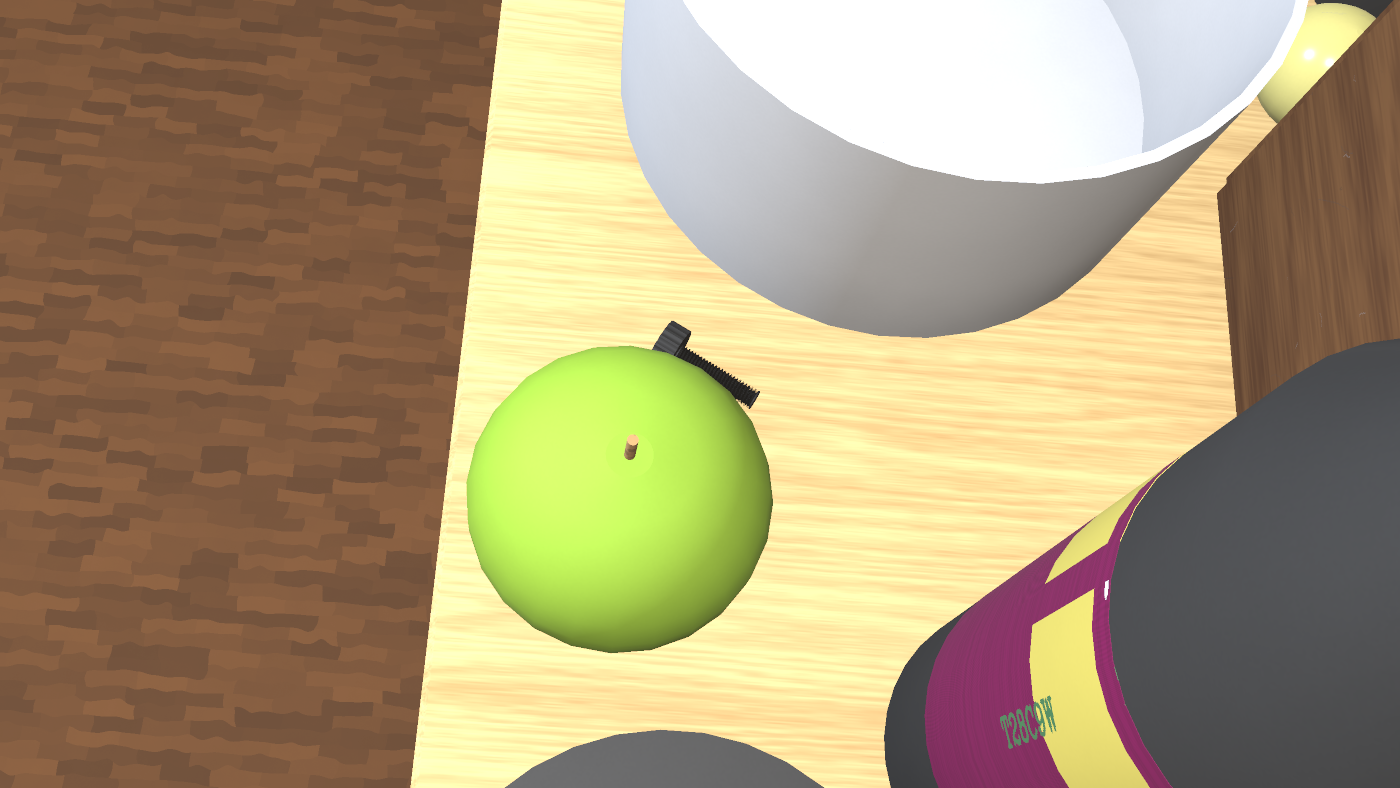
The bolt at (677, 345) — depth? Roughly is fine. Roughly 38 centimetres.
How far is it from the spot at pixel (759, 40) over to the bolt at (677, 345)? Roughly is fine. Roughly 11 centimetres.
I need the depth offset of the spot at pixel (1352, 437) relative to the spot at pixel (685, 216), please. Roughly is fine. Roughly -22 centimetres.
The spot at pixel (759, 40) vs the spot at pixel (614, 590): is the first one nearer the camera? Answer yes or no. No.
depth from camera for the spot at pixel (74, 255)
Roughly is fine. Roughly 109 centimetres.
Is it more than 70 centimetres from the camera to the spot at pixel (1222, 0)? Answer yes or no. No.
